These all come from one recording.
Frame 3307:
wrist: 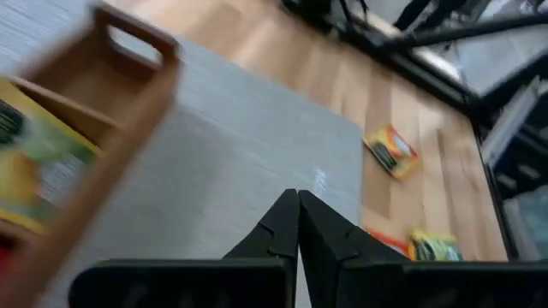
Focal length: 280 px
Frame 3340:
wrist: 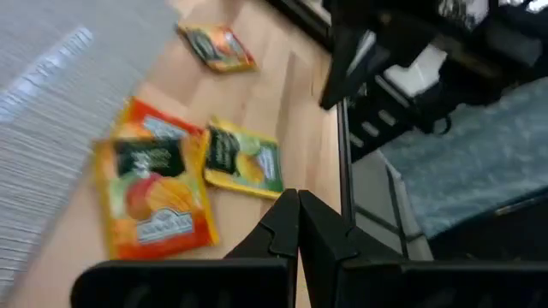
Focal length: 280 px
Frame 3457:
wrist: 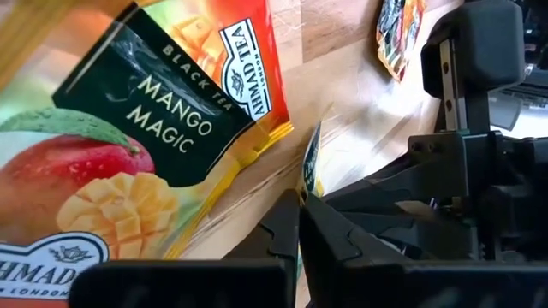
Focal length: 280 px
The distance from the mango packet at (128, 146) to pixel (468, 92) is 6.2 inches.
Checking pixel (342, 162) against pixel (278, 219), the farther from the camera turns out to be pixel (342, 162).
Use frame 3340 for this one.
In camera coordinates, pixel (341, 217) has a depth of 3.2 inches.
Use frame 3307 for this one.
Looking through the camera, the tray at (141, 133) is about 8.4 inches away.
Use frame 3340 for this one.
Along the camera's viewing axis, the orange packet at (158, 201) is 6.7 inches out.
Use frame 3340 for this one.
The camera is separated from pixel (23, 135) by 5.9 inches.
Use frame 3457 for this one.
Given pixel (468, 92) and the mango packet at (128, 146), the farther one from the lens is pixel (468, 92).
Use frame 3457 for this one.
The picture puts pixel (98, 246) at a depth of 2.7 inches.
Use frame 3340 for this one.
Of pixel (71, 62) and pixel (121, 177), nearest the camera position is pixel (121, 177).
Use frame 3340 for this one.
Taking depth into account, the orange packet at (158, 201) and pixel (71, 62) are 4.7 inches apart.
